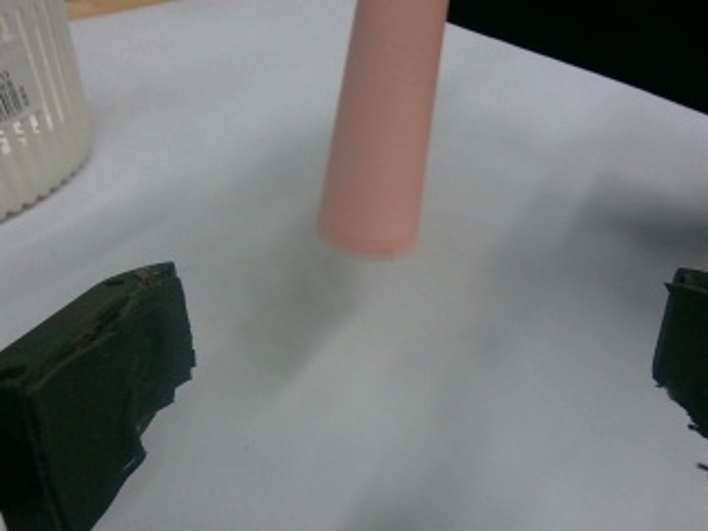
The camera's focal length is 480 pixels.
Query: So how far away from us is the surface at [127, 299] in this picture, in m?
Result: Approximately 0.077m.
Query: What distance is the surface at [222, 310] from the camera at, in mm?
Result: Approximately 201mm.
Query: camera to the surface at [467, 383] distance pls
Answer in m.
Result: Approximately 0.191m.
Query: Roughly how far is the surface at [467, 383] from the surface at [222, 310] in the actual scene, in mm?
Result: Approximately 105mm.
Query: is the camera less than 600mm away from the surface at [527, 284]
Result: Yes.
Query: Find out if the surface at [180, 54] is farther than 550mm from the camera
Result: No.
